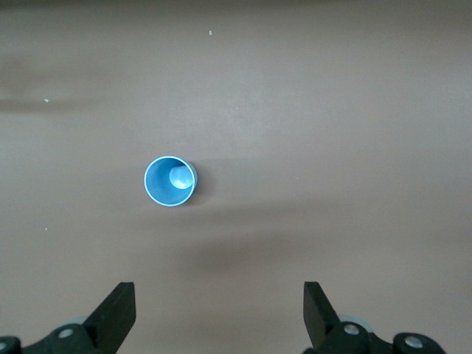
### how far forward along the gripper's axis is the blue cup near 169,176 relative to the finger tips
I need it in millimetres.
Approx. 385 millimetres

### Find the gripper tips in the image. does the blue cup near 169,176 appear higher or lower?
Higher

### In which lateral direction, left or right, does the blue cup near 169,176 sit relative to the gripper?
Left

